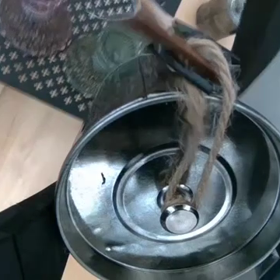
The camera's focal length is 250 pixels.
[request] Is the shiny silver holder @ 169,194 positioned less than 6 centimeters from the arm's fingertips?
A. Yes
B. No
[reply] A
